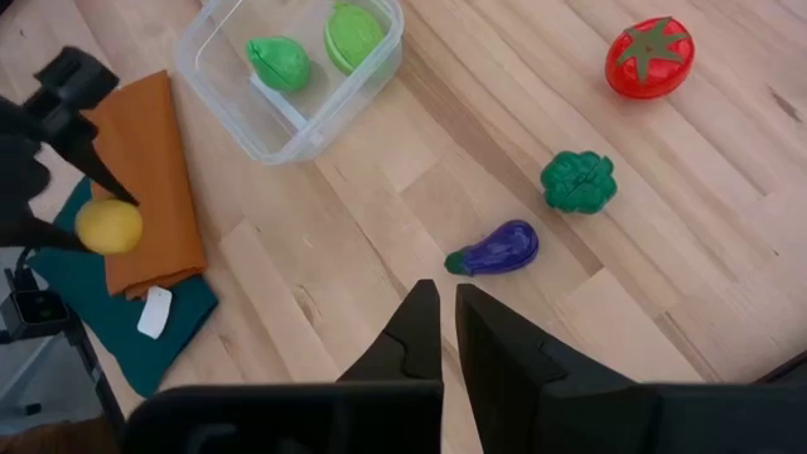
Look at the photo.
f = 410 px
Prompt: With left and right reversed by mistake, which of the purple eggplant or the red tomato at x=650, y=57 would be picked as 'the one on the left'?
Options: the red tomato | the purple eggplant
Response: the red tomato

Prompt: Turned a quarter turn clockwise, would the red tomato at x=650, y=57 sit above the purple eggplant in the picture?
Options: no | yes
Response: no

Prompt: If this photo were placed immediately to the right of another photo, would the dark green broccoli be closer to the join than to this photo's outer edge?
Options: no | yes
Response: no

Prompt: Would moving the gripper left in the camera's view bring it closer to the dark green broccoli?
Options: yes | no
Response: no

Prompt: Suppose the gripper picks items starting from the bottom of the frame and working up. Which of the red tomato at x=650, y=57 or the dark green broccoli does it pick first?
Options: the red tomato | the dark green broccoli
Response: the dark green broccoli

